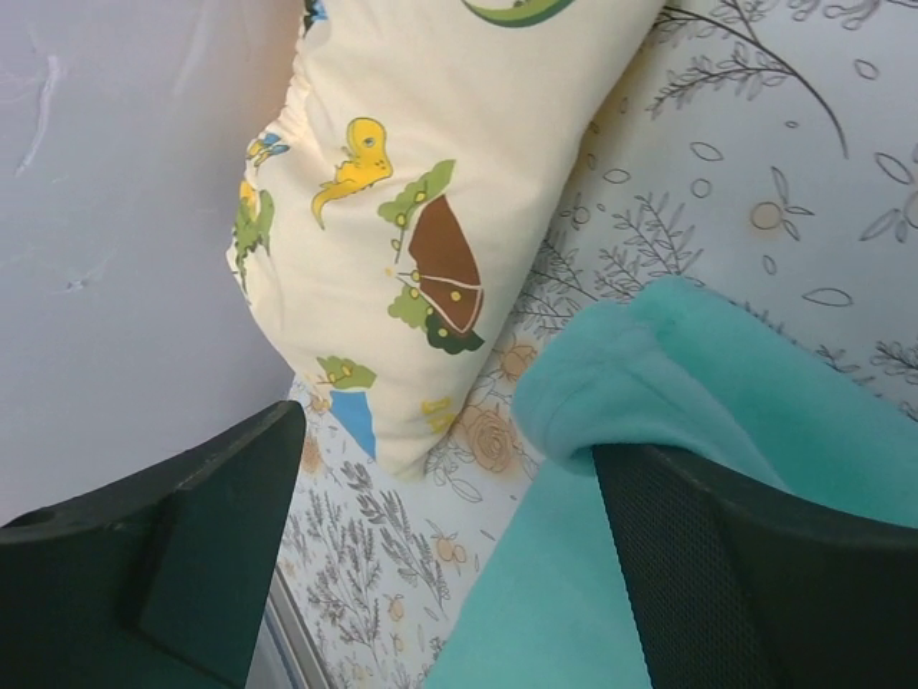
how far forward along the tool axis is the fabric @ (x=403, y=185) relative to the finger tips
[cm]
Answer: 9.9 centimetres
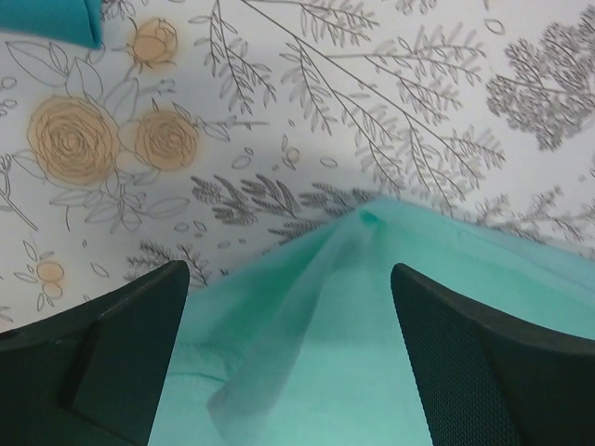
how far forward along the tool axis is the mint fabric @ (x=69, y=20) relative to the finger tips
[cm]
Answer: 6.5 centimetres
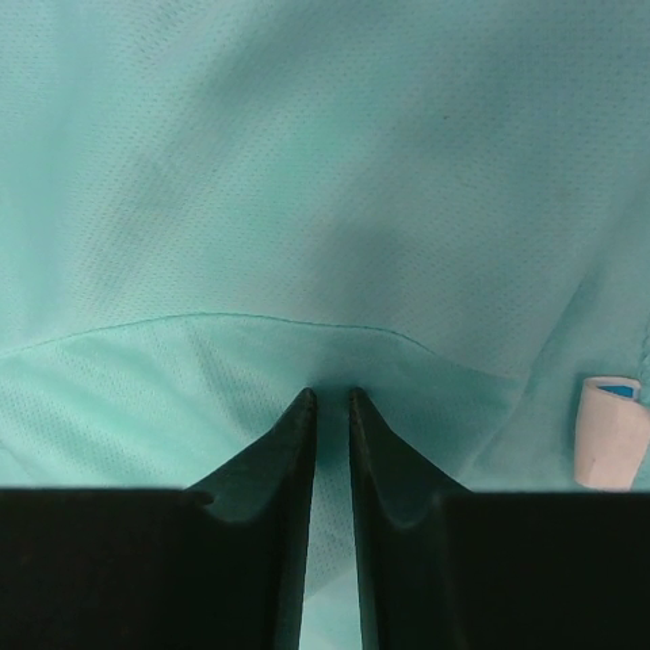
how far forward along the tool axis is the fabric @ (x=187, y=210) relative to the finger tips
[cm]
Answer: 2.8 centimetres
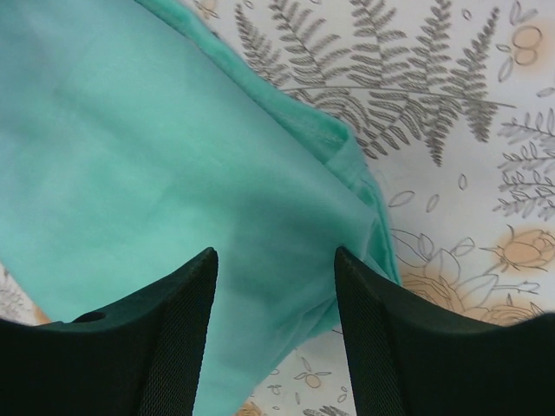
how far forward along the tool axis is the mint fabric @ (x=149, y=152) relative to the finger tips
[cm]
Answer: 4.5 centimetres
